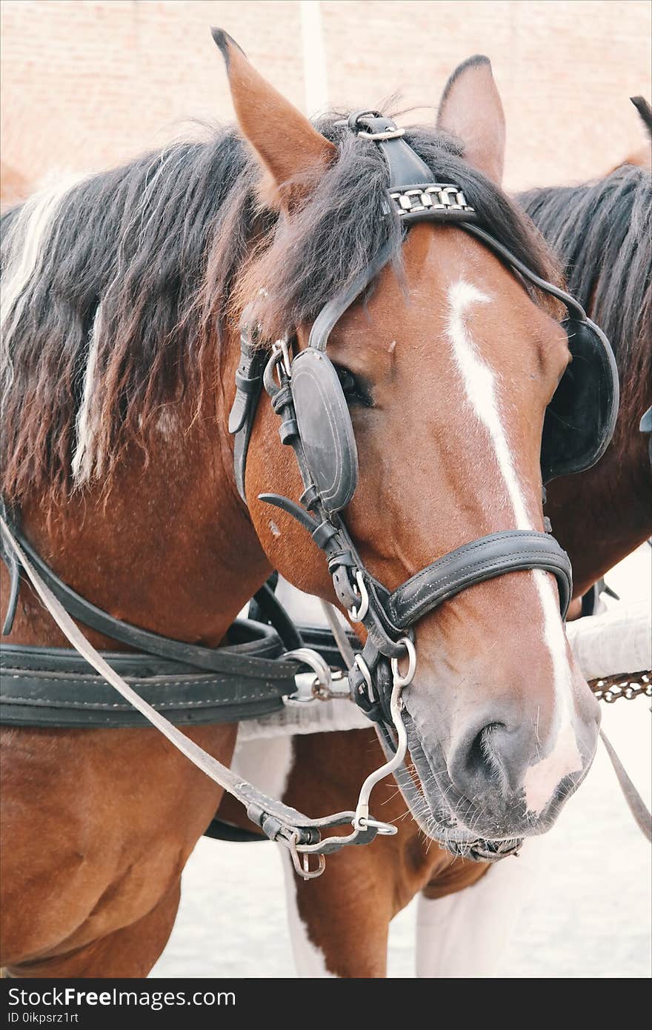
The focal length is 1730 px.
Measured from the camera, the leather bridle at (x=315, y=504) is 1432mm away.
